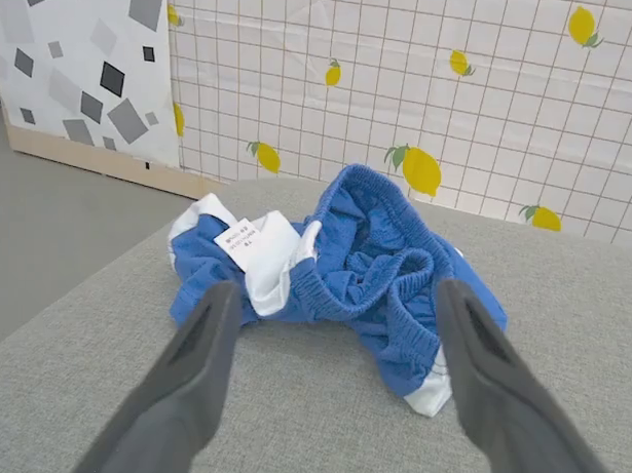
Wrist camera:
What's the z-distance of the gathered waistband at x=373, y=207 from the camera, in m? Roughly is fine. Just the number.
0.34

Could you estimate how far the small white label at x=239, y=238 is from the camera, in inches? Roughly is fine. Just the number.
12

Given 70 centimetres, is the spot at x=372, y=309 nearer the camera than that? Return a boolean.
True

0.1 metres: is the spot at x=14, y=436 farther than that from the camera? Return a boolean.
True

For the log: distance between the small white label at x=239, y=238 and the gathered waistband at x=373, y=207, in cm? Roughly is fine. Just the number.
9

